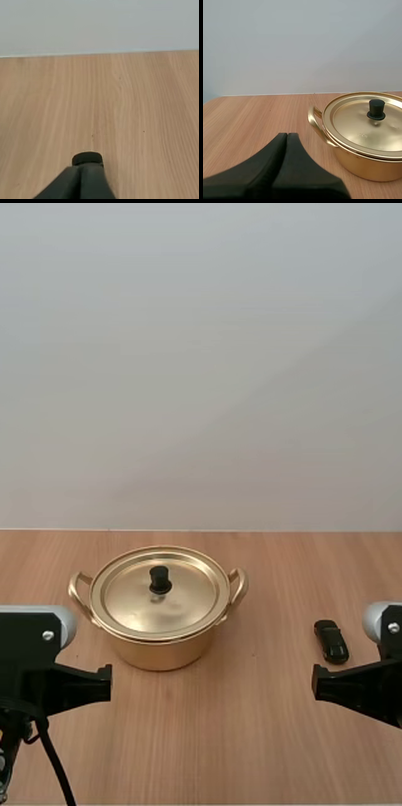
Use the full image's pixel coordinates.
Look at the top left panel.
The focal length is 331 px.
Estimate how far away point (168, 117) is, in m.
0.36
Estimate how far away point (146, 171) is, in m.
0.29
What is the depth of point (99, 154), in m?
0.30
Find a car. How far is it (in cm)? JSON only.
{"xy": [87, 158], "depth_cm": 28.7}
